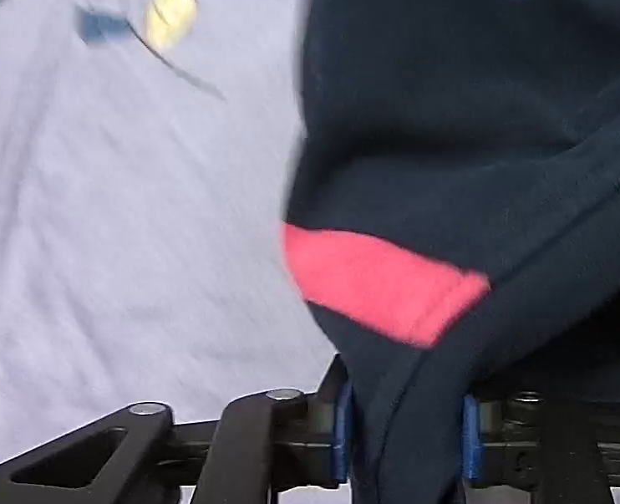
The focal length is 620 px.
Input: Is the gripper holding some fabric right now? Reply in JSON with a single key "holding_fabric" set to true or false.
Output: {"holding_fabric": true}
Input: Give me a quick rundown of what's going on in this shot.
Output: A black gripper with blue pads is pinching a piece of dark fabric that has a pinkish-red band on it. Behind it is a pale lavender cloth surface with a printed yellow and blue design near the top left. The picture is a bit blurry.
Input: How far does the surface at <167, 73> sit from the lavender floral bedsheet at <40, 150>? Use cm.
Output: about 7.8 cm
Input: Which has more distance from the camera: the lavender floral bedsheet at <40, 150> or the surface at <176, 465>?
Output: the lavender floral bedsheet at <40, 150>
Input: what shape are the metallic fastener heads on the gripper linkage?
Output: They look round, seen as ovals from this angle.
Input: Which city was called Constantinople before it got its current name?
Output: Istanbul
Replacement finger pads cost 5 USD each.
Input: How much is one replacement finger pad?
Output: One replacement finger pad costs 5 USD.
